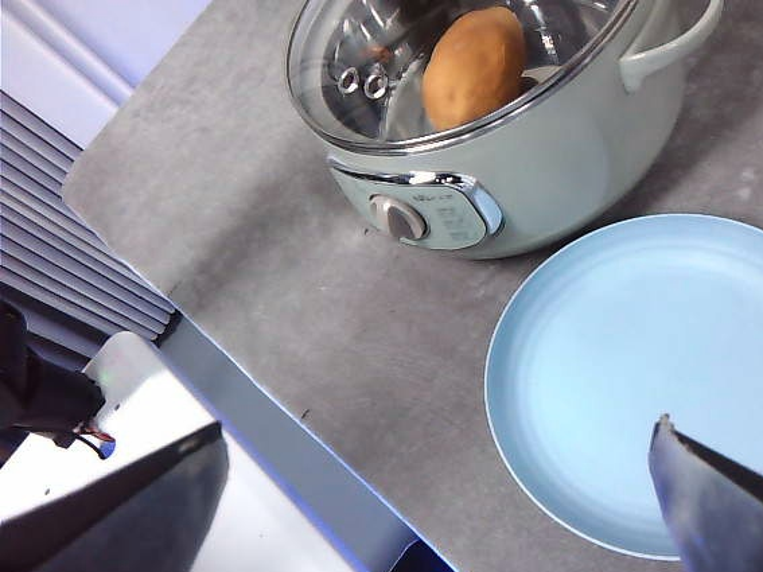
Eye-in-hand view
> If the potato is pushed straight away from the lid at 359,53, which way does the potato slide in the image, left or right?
right
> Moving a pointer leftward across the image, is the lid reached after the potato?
yes
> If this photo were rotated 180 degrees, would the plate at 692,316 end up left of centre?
yes
